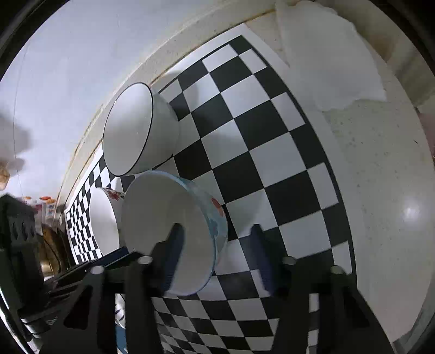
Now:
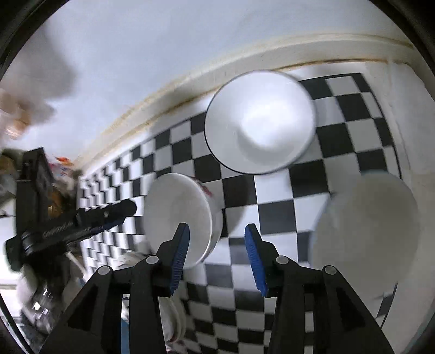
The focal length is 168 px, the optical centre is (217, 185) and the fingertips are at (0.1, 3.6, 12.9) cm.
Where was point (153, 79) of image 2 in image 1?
[79, 119]
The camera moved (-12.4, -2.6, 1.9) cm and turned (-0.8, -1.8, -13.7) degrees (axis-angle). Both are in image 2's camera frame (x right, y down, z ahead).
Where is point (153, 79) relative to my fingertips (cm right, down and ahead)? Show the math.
In image 1: (79, 119)
Lens distortion: too large to triangulate
Estimated depth ~ 22.3 cm
Right of the camera ~ -10.5 cm
Down from the camera ~ -17.5 cm
From the fingertips = (right, down, depth) - fingertips = (-10.5, -17.5, 22.3) - (0.1, 3.6, 12.9) = (-10.6, -21.1, 9.4) cm
Between the fingers? no
